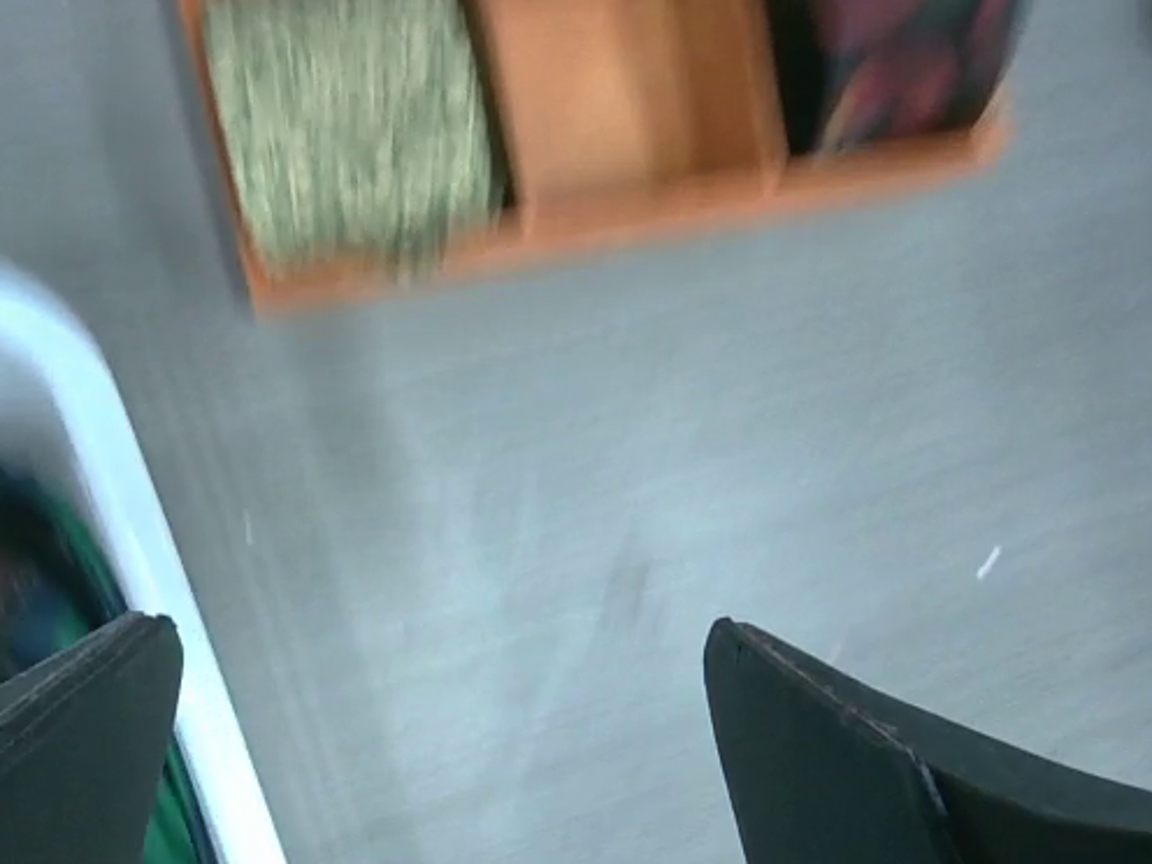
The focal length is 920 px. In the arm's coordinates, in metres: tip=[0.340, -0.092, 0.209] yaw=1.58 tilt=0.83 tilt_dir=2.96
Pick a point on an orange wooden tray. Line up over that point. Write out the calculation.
Orange wooden tray: pixel (628, 70)
Spot straight below the gripper: (344, 542)
Gap right in the image ≈ 0.103 m
Gap up in the image ≈ 0.170 m
Image right, in the arm's axes = (cos(yaw), sin(yaw)) = (cos(1.58), sin(1.58)) = (-0.009, 1.000)
Image up, in the arm's axes = (-sin(yaw), cos(yaw)) = (-1.000, -0.009)
Move = gap right × image right + gap up × image up = 0.103 × (-0.009, 1.000) + 0.170 × (-1.000, -0.009) = (-0.171, 0.101) m
Target = tip + move = (0.340, -0.092) + (-0.171, 0.101) = (0.169, 0.009) m
Distance to move = √((-0.171)² + 0.101²) = 0.199 m
Lined up before moving (within 0.02 m)? 0.199 ≥ 0.02, so no
